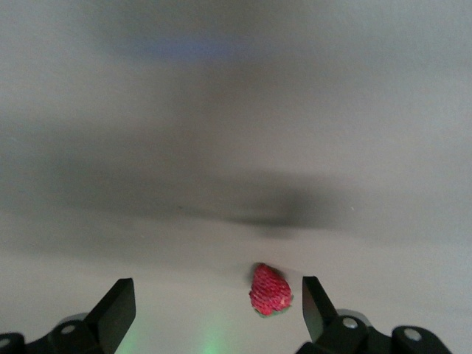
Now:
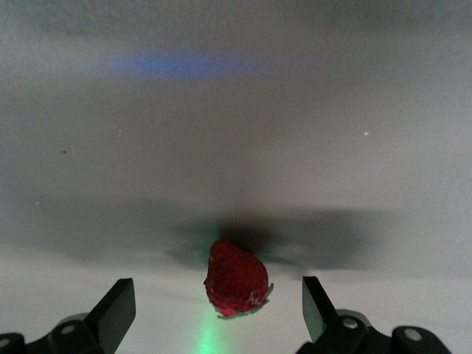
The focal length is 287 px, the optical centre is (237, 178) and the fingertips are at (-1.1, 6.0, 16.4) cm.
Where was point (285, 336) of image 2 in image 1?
[291, 333]
